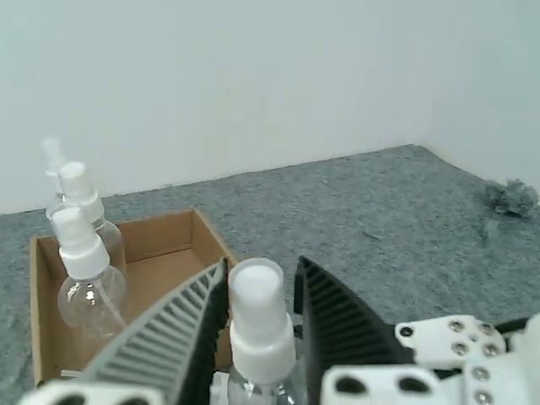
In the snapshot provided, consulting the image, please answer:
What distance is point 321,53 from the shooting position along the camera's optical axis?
57.2 centimetres

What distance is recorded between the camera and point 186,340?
8.7 cm

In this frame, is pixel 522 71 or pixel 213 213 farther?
pixel 522 71

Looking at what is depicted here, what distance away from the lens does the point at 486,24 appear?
62.9 cm

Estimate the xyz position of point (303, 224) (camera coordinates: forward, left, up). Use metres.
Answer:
(0.493, -0.045, -0.026)

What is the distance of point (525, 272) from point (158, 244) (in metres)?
0.428

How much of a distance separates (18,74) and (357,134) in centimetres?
52.5

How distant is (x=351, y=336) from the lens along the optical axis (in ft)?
0.292

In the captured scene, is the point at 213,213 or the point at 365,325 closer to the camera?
the point at 365,325

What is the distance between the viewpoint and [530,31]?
1.895 ft

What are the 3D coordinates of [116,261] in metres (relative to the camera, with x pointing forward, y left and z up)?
(0.295, 0.118, -0.044)

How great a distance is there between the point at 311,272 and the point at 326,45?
1.724 ft

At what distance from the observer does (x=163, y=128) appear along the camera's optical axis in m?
0.500

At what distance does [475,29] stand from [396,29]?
14.4 centimetres

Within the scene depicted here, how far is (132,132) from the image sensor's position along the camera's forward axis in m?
0.480

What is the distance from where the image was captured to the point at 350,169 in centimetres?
66.3

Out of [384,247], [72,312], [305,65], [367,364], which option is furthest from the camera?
[305,65]

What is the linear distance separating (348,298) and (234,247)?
1.122ft

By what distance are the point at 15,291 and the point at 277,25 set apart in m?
0.433

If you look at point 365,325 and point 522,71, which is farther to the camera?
point 522,71

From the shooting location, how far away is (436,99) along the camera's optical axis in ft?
2.420

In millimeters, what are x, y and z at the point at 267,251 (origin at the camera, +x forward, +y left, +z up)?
(436, 2, -54)

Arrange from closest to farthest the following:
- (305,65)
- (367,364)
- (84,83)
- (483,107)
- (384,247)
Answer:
(367,364), (84,83), (384,247), (305,65), (483,107)
